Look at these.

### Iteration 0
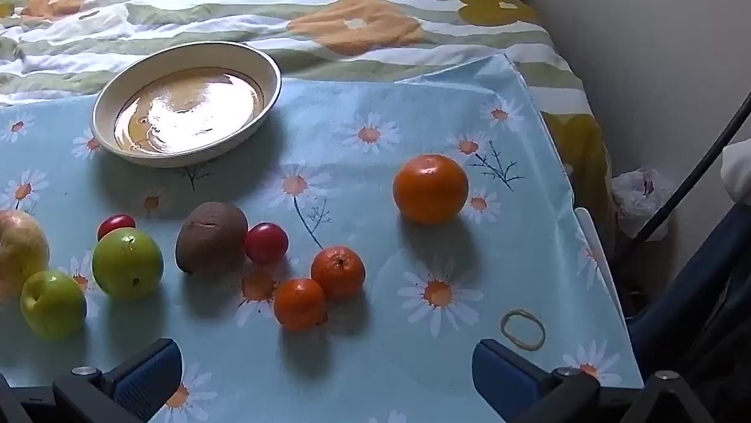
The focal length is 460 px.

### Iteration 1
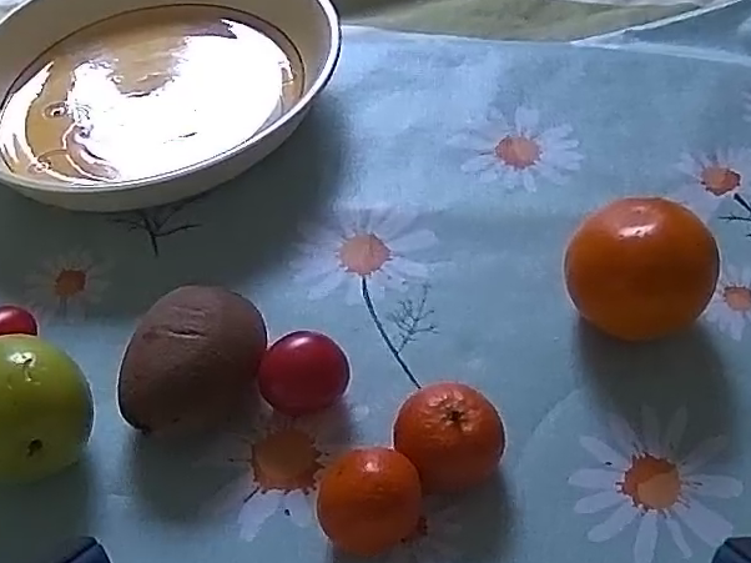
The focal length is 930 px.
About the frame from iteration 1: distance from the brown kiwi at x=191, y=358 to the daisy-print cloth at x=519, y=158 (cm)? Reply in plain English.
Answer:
The distance from the brown kiwi at x=191, y=358 to the daisy-print cloth at x=519, y=158 is 19.3cm.
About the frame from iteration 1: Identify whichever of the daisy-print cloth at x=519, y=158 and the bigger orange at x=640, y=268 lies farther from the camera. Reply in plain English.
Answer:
For the daisy-print cloth at x=519, y=158 versus the bigger orange at x=640, y=268, the deeper object is the daisy-print cloth.
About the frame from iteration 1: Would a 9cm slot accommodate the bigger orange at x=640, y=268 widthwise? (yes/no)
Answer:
yes
